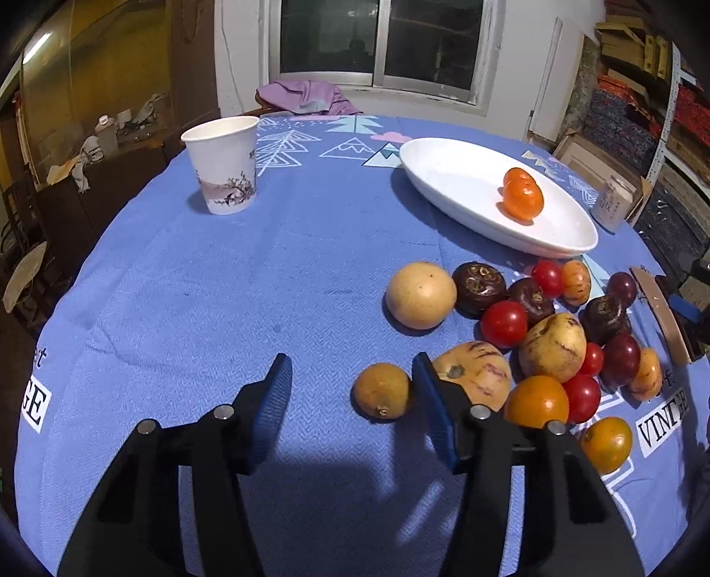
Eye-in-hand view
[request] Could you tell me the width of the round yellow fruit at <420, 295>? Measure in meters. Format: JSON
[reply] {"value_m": 0.040}
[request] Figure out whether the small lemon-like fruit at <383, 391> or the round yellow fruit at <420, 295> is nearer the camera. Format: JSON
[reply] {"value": "small lemon-like fruit"}
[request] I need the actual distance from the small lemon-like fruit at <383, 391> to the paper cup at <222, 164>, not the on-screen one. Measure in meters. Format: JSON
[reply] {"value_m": 0.212}
